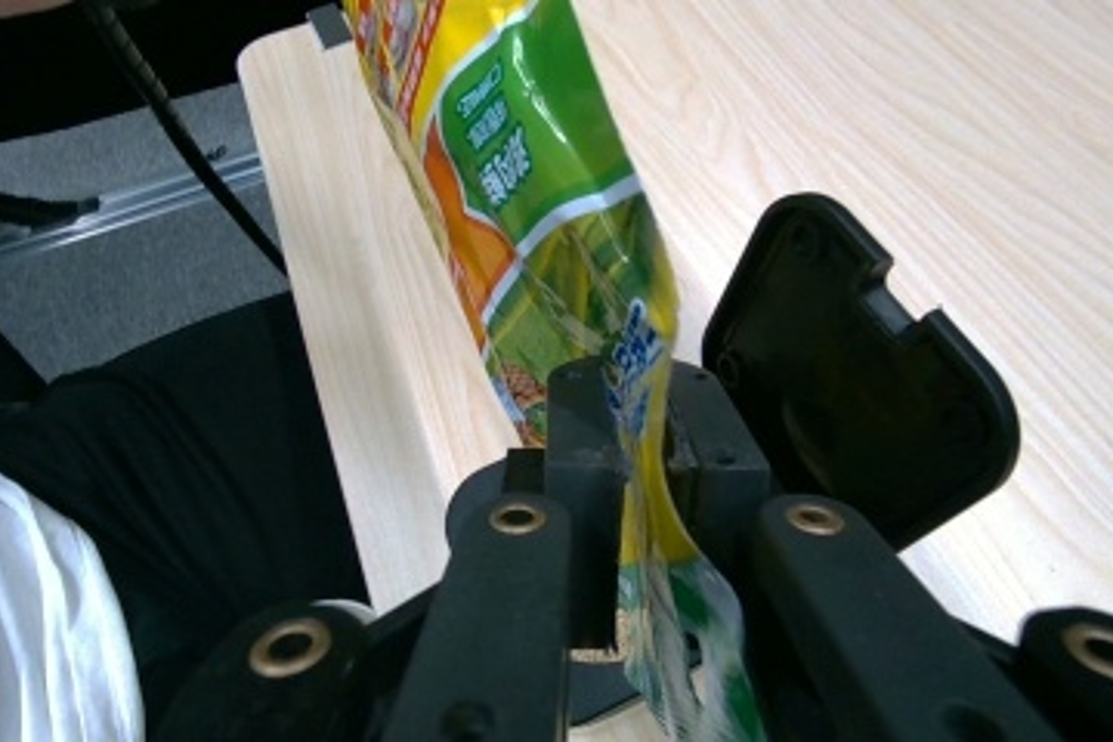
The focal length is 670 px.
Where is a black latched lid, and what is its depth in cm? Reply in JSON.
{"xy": [870, 397], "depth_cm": 13.8}
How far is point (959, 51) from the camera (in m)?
0.40
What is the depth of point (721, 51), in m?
0.41
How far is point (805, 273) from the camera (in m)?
0.15
